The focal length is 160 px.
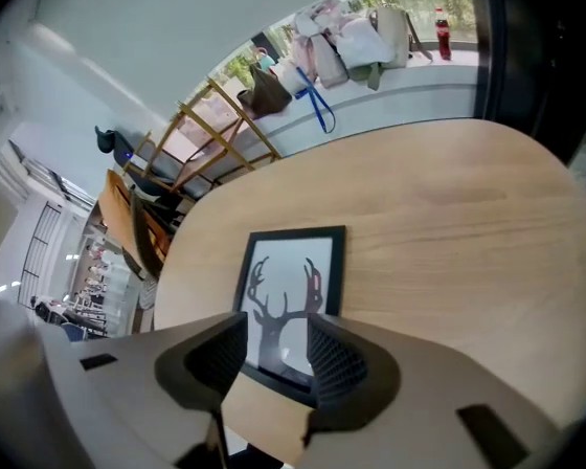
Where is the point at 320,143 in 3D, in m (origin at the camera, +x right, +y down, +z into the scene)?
(0.163, -0.514, 0.832)

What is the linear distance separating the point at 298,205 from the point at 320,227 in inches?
2.32

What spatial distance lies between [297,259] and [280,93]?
790mm

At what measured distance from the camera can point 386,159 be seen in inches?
8.11

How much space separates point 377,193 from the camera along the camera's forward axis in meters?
0.195

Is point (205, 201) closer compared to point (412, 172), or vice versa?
point (412, 172)

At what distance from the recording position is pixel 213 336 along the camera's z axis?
5.9 cm

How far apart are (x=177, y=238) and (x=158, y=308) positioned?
23.4 centimetres

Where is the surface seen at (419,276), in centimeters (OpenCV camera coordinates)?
(13.0, 4.2, 13.8)

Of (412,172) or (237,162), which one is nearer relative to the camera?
(412,172)

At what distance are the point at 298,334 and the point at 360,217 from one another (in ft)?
0.526

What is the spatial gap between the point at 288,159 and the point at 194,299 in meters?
0.357

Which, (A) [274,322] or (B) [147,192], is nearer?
(A) [274,322]

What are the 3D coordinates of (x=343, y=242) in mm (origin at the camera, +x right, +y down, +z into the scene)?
(61, 9, 186)

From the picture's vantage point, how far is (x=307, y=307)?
0.574 feet

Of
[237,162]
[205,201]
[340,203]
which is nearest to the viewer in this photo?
[340,203]

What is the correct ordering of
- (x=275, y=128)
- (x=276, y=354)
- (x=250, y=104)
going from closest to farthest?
(x=276, y=354), (x=250, y=104), (x=275, y=128)

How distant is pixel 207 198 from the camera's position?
440 millimetres

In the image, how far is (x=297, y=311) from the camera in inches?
7.01

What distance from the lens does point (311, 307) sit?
0.173 metres

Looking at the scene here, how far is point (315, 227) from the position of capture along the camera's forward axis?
0.706 ft

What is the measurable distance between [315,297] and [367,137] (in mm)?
268

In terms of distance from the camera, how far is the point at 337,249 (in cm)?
18.6
